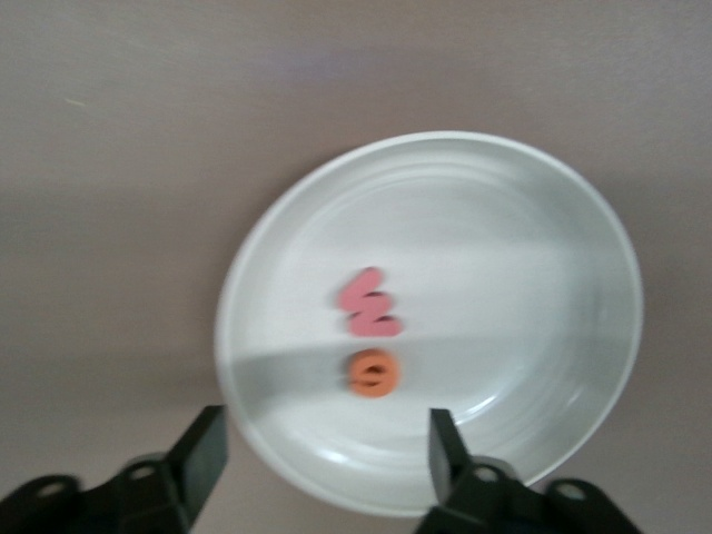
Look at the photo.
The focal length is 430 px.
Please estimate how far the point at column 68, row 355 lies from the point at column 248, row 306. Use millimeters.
Somewhere around 104 mm.
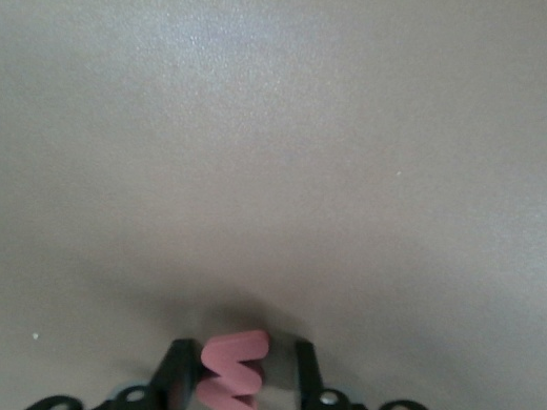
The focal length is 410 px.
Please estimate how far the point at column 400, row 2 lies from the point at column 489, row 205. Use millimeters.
Somewhere around 80 mm.
